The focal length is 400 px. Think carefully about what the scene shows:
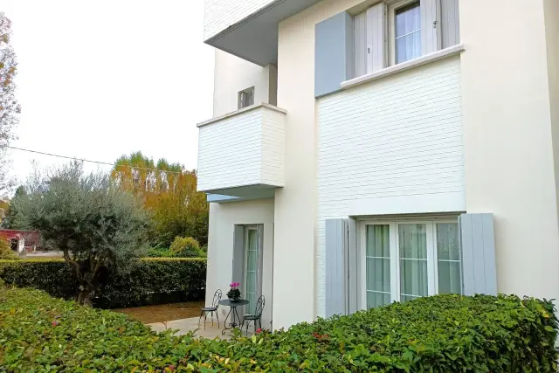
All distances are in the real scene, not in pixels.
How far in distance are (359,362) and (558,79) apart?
4669 millimetres

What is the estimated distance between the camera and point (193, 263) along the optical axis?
49.5ft

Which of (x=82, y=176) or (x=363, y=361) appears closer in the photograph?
(x=363, y=361)

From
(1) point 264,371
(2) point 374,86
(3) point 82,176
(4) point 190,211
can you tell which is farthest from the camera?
(4) point 190,211

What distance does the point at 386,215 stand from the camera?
620cm

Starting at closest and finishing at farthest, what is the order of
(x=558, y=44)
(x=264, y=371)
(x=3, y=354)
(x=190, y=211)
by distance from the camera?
(x=264, y=371) → (x=3, y=354) → (x=558, y=44) → (x=190, y=211)

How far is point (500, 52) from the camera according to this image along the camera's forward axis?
5230 millimetres

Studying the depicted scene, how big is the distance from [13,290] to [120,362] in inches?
208

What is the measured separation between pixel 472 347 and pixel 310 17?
6524 millimetres

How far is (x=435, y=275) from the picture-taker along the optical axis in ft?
18.6

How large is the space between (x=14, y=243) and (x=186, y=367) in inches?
1221

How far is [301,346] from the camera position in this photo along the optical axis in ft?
8.86

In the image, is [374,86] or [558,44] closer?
[558,44]

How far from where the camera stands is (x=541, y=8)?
494 cm

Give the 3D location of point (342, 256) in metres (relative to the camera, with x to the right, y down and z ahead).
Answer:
(1.02, 1.13, 6.49)

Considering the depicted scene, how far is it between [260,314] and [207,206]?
17.8m

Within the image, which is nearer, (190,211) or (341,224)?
(341,224)

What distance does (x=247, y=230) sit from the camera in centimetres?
1083

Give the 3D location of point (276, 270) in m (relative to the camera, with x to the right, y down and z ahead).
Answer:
(-0.06, 1.58, 7.61)

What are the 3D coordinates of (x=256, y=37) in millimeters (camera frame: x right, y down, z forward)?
(-512, -3281, 8898)

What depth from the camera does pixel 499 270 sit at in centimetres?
494

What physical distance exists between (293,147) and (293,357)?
18.0 ft

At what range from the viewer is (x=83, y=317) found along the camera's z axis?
13.0ft
